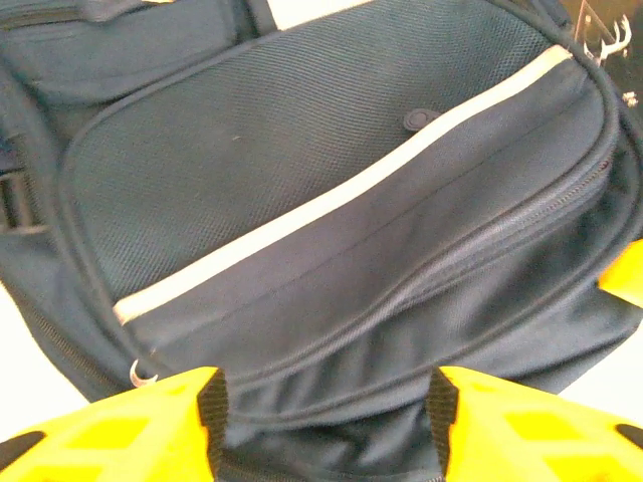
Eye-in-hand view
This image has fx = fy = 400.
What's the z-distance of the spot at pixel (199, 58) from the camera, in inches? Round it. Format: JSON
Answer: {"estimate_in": 8}
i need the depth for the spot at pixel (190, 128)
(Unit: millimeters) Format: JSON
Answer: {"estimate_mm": 200}
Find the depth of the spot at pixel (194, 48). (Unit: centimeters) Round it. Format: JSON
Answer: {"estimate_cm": 21}
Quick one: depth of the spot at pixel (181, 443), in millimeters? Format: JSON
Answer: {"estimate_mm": 70}
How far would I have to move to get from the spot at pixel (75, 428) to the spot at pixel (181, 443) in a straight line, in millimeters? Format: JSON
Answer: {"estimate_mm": 17}
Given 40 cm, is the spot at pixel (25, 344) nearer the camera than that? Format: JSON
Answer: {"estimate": true}
